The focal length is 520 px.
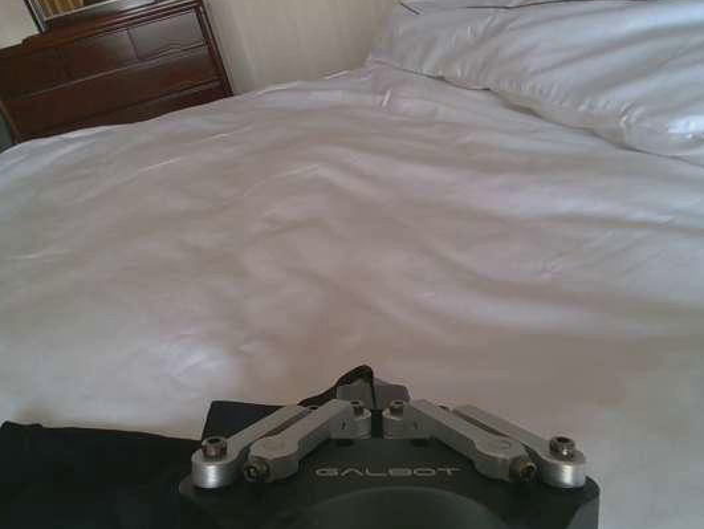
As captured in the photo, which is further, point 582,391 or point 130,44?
point 130,44

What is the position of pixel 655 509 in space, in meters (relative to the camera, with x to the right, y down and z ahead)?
(0.135, 0.109, 0.229)

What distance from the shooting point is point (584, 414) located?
28.3cm

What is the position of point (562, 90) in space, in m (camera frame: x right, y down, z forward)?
(0.263, -0.217, 0.656)

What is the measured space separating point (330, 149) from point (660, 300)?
1.609 ft

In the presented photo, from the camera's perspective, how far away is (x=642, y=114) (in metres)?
0.539

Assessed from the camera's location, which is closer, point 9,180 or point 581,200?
point 581,200

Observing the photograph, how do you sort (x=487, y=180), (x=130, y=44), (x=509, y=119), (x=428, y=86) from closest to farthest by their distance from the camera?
(x=487, y=180) → (x=509, y=119) → (x=428, y=86) → (x=130, y=44)

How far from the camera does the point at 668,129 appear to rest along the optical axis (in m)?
0.509

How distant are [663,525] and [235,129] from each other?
0.969 metres

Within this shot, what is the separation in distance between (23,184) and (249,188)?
59.1 centimetres

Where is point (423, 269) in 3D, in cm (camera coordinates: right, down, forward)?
(6.3, 0.5, 46.1)

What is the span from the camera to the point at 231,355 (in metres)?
0.418

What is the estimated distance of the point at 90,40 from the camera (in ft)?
8.364

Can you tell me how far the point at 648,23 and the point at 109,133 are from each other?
1143mm

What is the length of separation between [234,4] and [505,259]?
10.089 ft

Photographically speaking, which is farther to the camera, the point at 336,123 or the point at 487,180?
the point at 336,123

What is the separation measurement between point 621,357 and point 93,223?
0.678 meters

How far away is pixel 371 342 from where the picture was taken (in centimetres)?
39.5

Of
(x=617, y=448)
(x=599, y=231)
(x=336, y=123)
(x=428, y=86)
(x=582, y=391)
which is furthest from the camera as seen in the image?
(x=428, y=86)

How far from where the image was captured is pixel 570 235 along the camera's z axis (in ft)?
1.494

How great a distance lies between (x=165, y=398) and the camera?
1.283ft

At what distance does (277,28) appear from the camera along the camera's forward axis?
3103mm
